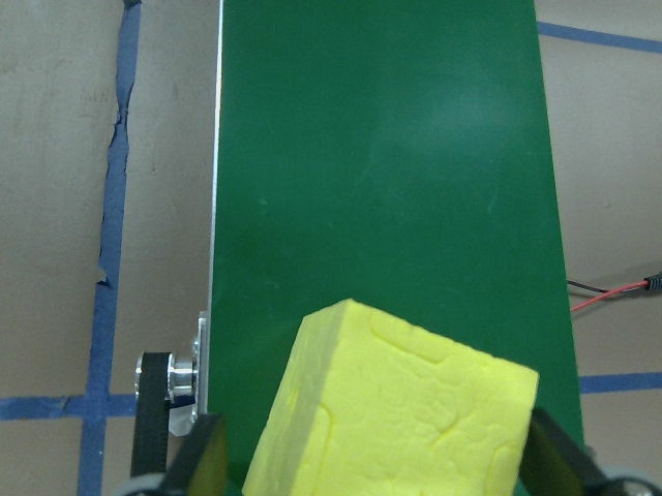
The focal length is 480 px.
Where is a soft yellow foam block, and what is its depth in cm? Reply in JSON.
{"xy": [389, 408], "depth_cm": 12.6}
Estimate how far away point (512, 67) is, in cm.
22.3
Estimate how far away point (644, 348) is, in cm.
29.4
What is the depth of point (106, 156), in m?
0.24
